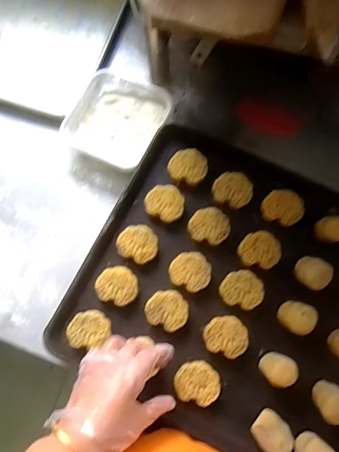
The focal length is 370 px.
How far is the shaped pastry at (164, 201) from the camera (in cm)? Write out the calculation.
Edges: (144, 203), (184, 203)
True size ≈ 6.3 cm
Apparent size = 184 - 144 = 40 px
Depth = focal length × true size / apparent size = 370 × 6.3 / 40 = 58.3 cm
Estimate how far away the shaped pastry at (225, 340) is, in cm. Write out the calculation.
Edges: (202, 337), (248, 337)
True size ≈ 6.7 cm
Apparent size = 248 - 202 = 46 px
Depth = focal length × true size / apparent size = 370 × 6.7 / 46 = 53.9 cm
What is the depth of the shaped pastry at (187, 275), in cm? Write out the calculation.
Edges: (168, 272), (211, 272)
True size ≈ 6.6 cm
Apparent size = 211 - 168 = 43 px
Depth = focal length × true size / apparent size = 370 × 6.6 / 43 = 56.8 cm
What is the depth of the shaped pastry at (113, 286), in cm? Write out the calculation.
Edges: (94, 286), (138, 286)
True size ≈ 6.5 cm
Apparent size = 138 - 94 = 44 px
Depth = focal length × true size / apparent size = 370 × 6.5 / 44 = 54.7 cm
